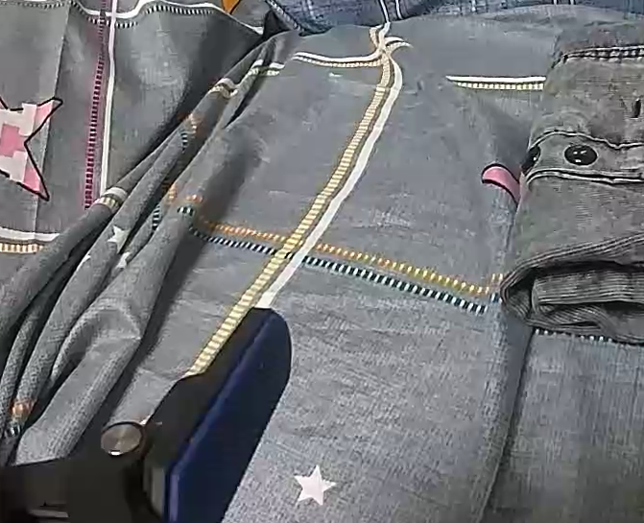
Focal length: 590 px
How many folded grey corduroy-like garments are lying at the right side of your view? There is one folded grey garment at the right side.
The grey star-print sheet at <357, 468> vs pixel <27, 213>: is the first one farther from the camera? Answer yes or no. No
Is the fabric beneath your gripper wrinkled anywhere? Yes, the fabric is bunched into folds on the left side.
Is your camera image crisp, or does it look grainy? The image looks somewhat grainy, with fine detail smeared in places.
